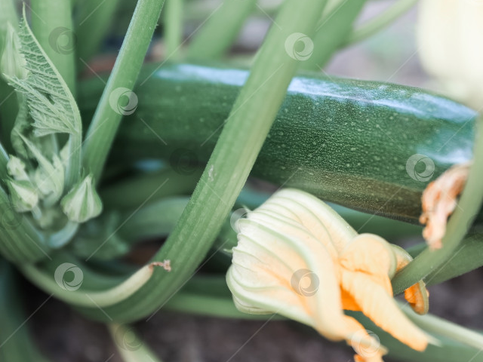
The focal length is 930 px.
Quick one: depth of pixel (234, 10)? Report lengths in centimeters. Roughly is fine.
Close to 52 cm.
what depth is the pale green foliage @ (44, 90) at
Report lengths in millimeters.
The camera is 387 mm from the pale green foliage @ (44, 90).
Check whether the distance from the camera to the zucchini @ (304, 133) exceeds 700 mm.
No.
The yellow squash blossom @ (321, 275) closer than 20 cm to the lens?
No.
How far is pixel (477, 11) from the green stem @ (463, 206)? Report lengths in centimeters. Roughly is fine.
Around 7 cm, point to point.
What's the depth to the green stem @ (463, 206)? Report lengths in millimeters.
Estimated at 331 mm.
